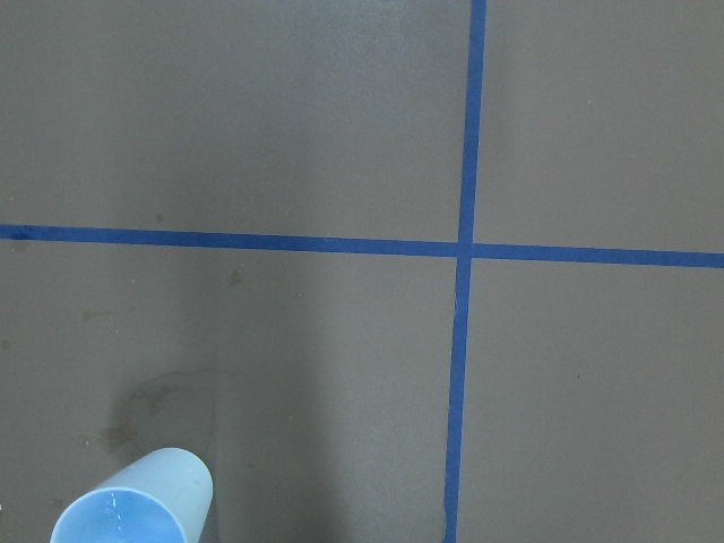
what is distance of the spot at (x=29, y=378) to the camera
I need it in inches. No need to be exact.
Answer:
14
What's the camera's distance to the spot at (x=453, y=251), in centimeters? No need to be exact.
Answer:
35
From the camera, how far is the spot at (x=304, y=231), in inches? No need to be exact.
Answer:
14
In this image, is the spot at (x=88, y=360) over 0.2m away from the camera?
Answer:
yes
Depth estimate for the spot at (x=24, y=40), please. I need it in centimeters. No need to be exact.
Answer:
34
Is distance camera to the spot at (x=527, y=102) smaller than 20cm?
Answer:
no
